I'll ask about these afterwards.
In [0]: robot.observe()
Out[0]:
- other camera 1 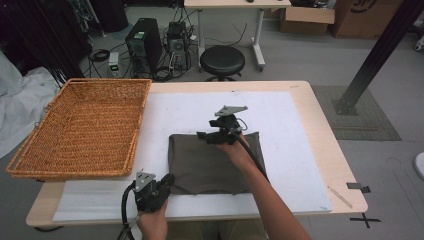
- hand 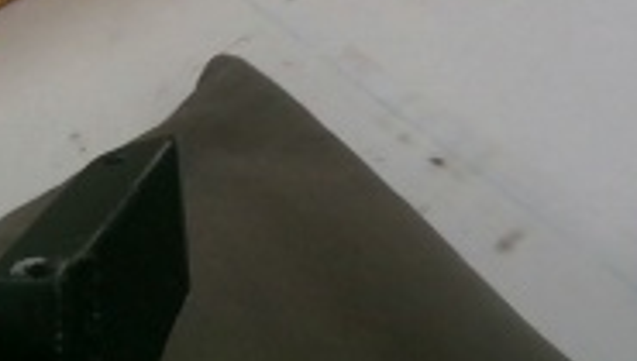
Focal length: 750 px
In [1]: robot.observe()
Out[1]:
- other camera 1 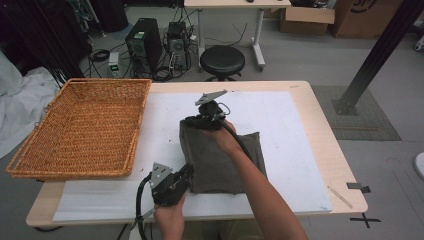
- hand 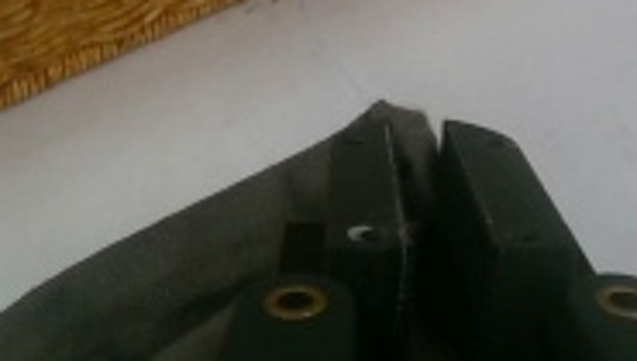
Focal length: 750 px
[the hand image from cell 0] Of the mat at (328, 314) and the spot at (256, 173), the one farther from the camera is the spot at (256, 173).
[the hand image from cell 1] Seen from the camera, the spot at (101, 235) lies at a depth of 23.9 cm.
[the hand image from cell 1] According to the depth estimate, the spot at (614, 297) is 7.3 cm from the camera.
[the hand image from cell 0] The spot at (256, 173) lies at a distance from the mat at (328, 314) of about 4.9 cm.
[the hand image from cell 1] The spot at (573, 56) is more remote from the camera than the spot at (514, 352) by 17.3 cm.
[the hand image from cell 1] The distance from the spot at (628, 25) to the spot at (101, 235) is 19.2 cm.
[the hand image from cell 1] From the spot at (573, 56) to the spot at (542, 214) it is 18.6 cm.
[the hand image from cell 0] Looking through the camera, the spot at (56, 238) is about 7.6 cm away.
